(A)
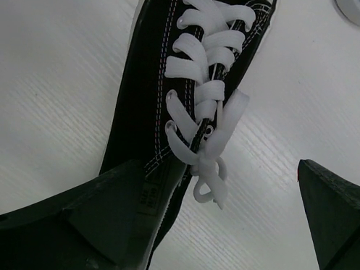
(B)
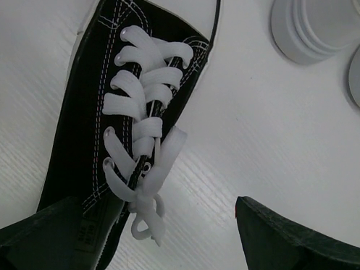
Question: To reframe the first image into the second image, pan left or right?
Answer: Right

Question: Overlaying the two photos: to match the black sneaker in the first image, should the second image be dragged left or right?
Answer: Right

